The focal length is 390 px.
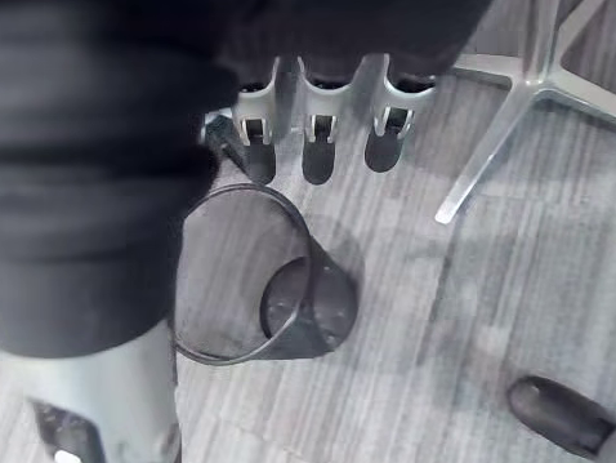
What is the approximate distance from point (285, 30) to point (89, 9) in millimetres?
26

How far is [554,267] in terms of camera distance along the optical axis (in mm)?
600

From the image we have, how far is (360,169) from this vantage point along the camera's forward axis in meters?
0.80

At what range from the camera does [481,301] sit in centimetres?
61.5

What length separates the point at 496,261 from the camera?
0.63m

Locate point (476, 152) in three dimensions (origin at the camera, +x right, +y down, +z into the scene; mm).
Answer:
(279, -128, 689)

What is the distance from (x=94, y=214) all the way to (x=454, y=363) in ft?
2.09

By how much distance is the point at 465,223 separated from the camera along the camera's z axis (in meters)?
0.67

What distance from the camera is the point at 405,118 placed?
0.14m

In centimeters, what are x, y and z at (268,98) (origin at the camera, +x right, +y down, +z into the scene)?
(-1.5, -4.9, 15.0)

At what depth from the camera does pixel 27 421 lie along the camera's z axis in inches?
36.21

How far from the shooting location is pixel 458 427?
559mm

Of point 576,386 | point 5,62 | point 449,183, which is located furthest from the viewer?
point 449,183

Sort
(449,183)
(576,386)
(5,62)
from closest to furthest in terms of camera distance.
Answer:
(5,62) < (576,386) < (449,183)

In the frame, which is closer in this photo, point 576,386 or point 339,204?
point 576,386

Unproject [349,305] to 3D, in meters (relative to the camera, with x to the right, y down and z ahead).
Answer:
(0.070, 0.125, 0.655)

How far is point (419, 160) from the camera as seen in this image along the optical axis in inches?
29.65

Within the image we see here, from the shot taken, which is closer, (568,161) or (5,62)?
(5,62)

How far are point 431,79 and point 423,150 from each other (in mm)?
687

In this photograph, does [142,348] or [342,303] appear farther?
[342,303]

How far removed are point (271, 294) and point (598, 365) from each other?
0.47 m

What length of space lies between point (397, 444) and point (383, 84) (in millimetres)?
600

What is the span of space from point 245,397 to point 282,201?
16.22 inches
